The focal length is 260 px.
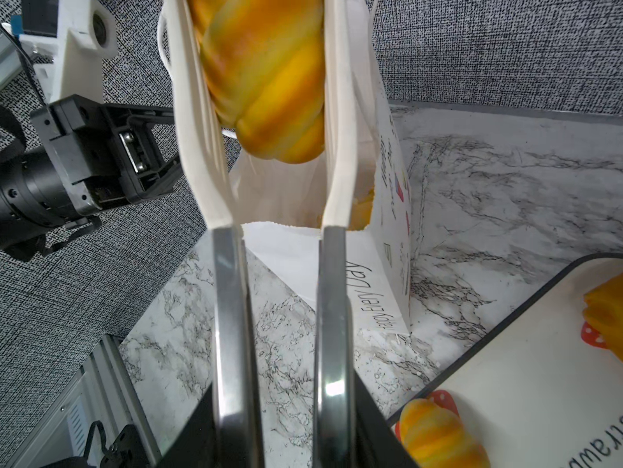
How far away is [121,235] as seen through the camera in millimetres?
514

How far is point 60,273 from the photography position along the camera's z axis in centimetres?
45.7

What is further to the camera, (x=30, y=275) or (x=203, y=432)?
(x=30, y=275)

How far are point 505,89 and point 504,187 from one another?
179 millimetres

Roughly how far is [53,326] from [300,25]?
0.678 metres

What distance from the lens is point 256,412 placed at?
61 millimetres

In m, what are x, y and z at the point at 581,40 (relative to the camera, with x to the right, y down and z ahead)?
(0.347, -0.234, 0.361)

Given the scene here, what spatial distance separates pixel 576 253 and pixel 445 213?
138 millimetres

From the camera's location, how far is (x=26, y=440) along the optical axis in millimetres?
497

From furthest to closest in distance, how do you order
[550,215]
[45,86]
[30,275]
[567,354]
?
[30,275] > [550,215] > [567,354] > [45,86]

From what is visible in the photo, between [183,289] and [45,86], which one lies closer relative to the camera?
[45,86]

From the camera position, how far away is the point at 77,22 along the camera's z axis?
0.506 feet

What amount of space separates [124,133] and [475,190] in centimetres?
43.2

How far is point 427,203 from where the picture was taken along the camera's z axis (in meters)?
0.416

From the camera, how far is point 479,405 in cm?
28.9

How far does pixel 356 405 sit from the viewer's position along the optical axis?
70 mm

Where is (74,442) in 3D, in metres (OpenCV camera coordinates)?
(-0.431, 0.353, 0.450)

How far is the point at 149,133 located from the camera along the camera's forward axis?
0.187 metres

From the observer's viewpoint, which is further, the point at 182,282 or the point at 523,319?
the point at 182,282

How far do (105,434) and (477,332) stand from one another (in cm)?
59.6

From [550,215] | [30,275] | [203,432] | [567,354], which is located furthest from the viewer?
[30,275]

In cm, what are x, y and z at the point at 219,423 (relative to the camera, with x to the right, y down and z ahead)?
(-2.1, 3.9, 5.8)

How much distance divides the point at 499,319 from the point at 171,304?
1.773 feet
